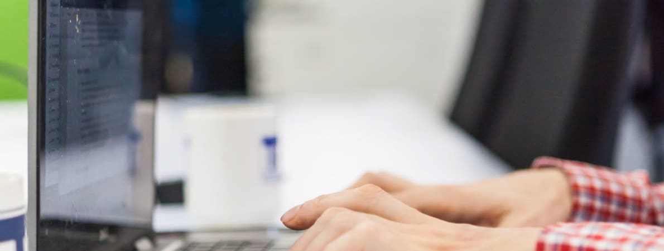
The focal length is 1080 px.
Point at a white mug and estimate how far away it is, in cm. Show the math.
Location: (231, 164)
Edge pixels: (230, 105), (233, 226)
Apparent size = sqrt((233 - 230)^2 + (226 - 105)^2) = 121 px
True size ≈ 9.5 cm
Depth = focal length * true size / apparent size = 1080 * 9.5 / 121 = 84.8 cm
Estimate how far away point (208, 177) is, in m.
0.848
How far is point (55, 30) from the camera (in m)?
0.603
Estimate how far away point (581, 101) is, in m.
0.978
